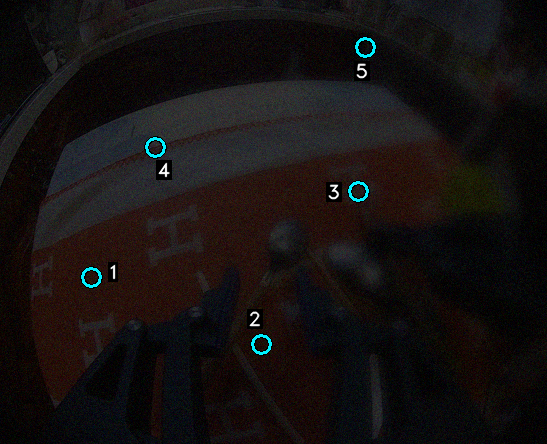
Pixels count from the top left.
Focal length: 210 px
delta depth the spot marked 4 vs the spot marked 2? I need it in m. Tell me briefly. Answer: About 0.083 meters further away.
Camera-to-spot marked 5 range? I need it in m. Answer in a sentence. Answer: The camera is 0.626 meters from the spot marked 5.
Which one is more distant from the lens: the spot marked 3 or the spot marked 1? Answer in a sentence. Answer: That would be the spot marked 3.
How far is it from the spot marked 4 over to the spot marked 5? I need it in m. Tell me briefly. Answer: Roughly 0.962 meters.
